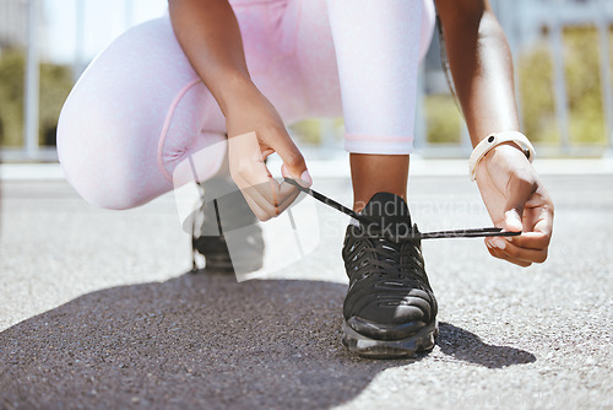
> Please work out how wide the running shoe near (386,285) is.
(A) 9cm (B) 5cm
(A)
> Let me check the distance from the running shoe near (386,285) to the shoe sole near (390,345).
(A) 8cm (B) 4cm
(A)
